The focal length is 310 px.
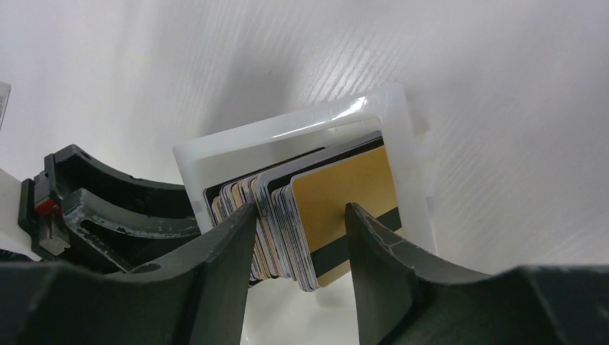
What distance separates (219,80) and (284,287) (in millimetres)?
174

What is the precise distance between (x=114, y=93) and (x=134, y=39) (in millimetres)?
59

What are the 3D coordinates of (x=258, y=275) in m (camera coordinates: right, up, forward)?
(-0.022, -0.052, 0.158)

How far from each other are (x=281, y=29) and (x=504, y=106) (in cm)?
13.7

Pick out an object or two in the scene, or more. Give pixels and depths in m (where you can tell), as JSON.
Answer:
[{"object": "credit cards", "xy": [316, 215], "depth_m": 0.140}, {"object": "clear plastic tray", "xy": [287, 132]}, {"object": "gold-yellow card", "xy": [348, 198], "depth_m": 0.149}]

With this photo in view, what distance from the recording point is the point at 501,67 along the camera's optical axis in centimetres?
15.4

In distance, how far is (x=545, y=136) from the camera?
154mm

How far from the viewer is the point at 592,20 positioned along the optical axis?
13.5cm

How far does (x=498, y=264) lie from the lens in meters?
0.18

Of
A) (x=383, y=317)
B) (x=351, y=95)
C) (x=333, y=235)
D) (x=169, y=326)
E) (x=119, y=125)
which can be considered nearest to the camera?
(x=169, y=326)

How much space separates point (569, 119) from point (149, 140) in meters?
0.30

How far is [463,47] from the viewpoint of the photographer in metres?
0.16

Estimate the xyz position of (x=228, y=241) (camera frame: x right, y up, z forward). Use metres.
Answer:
(-0.023, -0.021, 0.096)

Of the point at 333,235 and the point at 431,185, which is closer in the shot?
the point at 333,235

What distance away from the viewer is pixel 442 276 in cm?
6.4

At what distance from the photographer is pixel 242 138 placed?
0.14 m

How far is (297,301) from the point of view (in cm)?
25.9

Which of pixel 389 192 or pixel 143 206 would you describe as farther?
pixel 143 206
